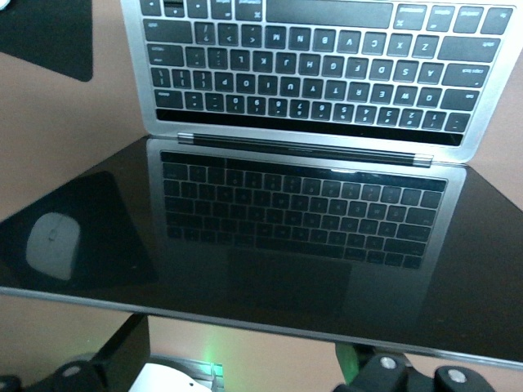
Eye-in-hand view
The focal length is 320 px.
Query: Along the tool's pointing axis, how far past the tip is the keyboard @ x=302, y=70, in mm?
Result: I'd say 106 mm.
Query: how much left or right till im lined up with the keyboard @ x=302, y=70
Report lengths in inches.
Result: Looks like 1.6 in right.
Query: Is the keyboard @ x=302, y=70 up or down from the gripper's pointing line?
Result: It's up.
